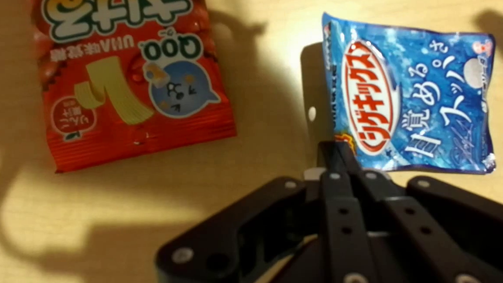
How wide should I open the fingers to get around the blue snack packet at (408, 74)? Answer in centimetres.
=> 9 centimetres or so.
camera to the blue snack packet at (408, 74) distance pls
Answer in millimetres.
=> About 175 millimetres.
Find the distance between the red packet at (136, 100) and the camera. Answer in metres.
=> It's 0.18 metres away.
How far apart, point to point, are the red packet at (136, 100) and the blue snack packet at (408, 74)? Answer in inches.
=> The distance is about 6 inches.
